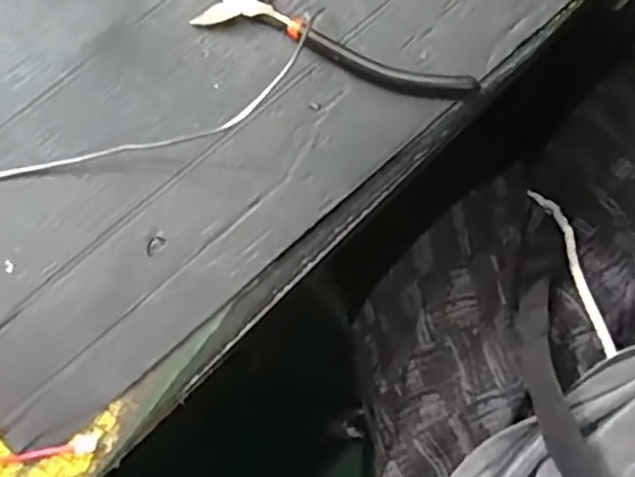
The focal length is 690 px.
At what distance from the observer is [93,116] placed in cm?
37.9

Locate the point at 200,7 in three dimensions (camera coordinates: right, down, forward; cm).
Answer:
(-6.3, -12.6, 37.4)

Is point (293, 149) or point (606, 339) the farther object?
point (606, 339)

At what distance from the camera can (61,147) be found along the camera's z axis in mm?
379

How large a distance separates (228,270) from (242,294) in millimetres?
14

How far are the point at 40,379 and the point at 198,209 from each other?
4.36 inches

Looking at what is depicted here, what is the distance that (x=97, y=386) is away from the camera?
37.3cm

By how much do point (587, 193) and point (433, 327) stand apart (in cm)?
16.7

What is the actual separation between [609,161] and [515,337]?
17.3 cm

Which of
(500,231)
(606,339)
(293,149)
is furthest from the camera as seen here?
(500,231)

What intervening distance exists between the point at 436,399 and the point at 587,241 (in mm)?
151

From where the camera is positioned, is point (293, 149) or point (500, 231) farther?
point (500, 231)

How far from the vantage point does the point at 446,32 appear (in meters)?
0.359

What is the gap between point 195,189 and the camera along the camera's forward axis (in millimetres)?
374

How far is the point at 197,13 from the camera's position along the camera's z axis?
373mm

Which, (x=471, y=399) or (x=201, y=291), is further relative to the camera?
(x=471, y=399)

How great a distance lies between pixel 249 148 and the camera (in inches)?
14.59

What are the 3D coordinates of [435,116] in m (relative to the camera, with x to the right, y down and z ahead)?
(0.064, -0.066, 0.361)

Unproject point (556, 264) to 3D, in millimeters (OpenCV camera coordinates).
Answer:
(165, 18, 463)

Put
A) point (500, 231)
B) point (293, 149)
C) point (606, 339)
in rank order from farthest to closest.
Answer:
point (500, 231) → point (606, 339) → point (293, 149)

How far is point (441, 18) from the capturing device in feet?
1.188

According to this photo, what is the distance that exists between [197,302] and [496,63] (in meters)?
0.201

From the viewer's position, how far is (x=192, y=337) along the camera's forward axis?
368mm
